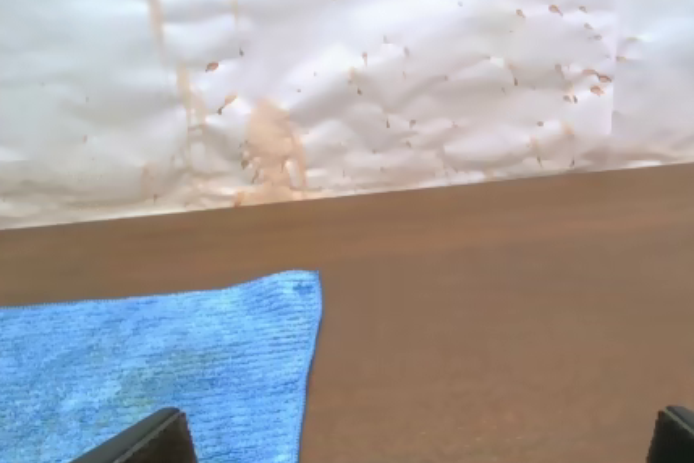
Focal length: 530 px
(1) Is the blue cloth at (57, 371) leftwards compared to the claw?
Solution: yes
(2) Moving forward 40cm along where it's aimed, does the hand stay short of the blue cloth at (57, 371)?
Solution: no
